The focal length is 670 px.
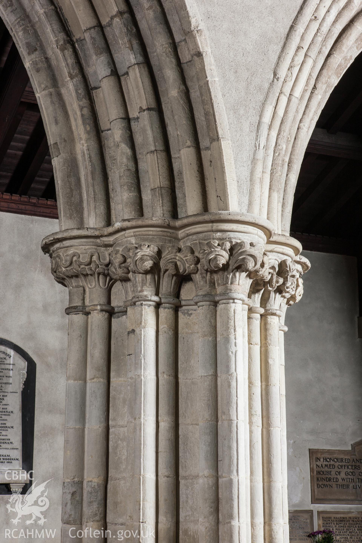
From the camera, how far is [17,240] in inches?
268

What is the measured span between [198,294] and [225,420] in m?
0.56

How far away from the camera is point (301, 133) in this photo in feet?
11.4

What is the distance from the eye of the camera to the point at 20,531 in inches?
243

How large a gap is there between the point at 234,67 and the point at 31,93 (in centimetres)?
307

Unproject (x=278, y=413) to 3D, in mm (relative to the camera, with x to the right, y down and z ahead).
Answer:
(459, 664, 3133)

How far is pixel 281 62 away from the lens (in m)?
3.28

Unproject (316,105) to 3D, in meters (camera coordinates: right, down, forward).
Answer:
(0.71, -0.88, 3.52)

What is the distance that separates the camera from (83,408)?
301cm

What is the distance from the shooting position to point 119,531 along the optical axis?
2801mm

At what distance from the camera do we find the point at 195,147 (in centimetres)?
312

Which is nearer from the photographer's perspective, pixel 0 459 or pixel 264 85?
pixel 264 85

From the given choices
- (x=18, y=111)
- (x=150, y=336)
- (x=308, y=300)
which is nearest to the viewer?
(x=150, y=336)

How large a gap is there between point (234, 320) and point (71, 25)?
5.47 ft

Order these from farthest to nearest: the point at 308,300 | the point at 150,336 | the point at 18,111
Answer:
the point at 308,300 → the point at 18,111 → the point at 150,336

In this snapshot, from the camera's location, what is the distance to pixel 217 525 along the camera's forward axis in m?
2.70

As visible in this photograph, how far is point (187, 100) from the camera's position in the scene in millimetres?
3139

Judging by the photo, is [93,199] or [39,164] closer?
[93,199]

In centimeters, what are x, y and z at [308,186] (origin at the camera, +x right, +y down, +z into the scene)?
(152, -101, 794)

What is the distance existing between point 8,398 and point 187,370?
3913mm

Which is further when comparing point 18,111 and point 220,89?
point 18,111

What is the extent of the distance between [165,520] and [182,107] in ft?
6.03

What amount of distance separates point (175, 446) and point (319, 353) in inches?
209
